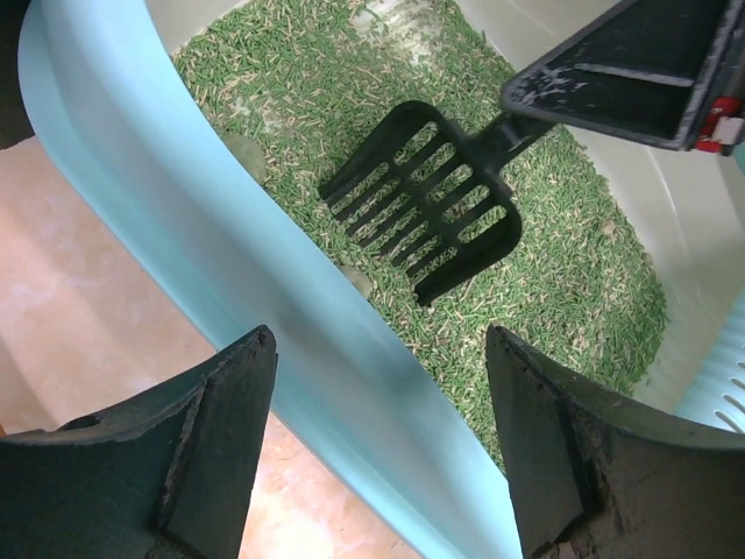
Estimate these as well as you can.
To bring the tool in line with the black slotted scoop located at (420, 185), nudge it right.
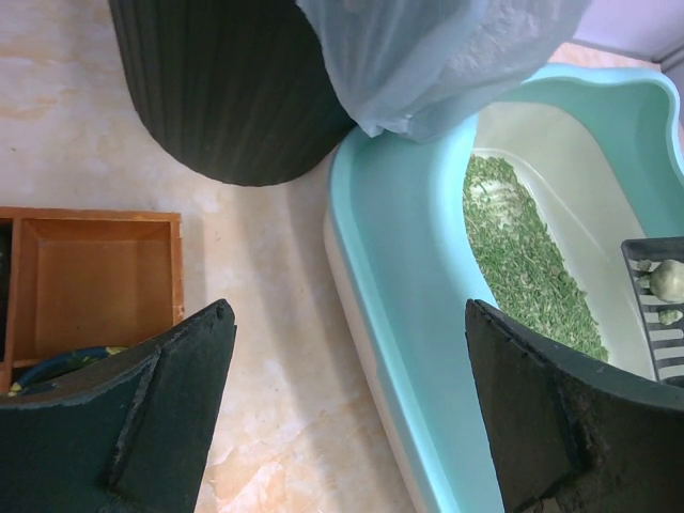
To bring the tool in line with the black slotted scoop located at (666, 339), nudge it right.
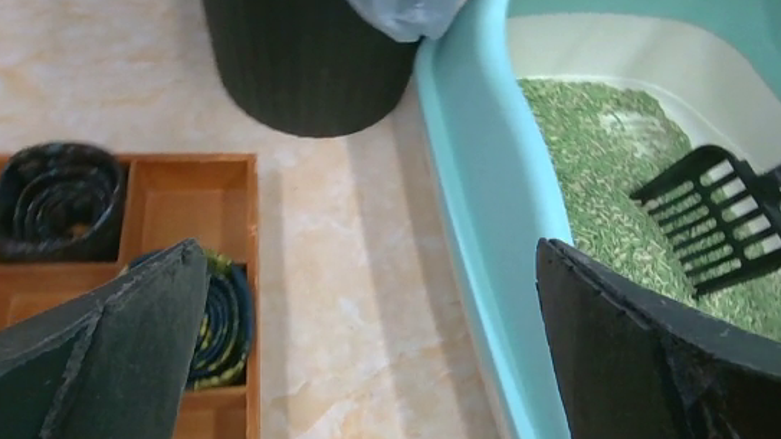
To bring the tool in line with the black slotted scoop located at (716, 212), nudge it right.
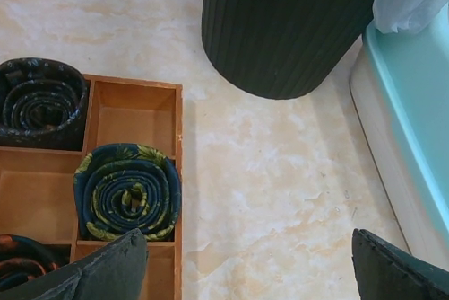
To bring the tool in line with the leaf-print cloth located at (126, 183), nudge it left.
